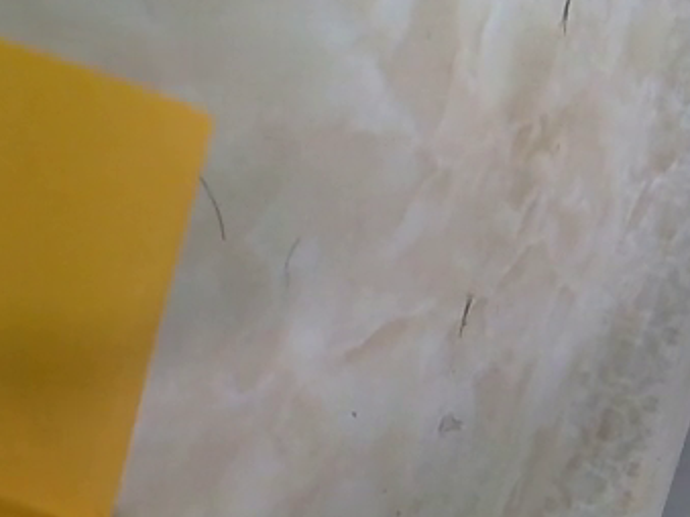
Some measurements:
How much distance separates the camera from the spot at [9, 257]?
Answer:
7.8 centimetres
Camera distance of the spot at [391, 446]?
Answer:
16.6 centimetres
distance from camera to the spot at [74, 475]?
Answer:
9.3 centimetres
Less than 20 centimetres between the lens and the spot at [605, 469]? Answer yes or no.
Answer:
No
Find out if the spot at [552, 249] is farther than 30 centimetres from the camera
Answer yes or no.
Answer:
No
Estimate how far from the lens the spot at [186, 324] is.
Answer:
10.4 centimetres
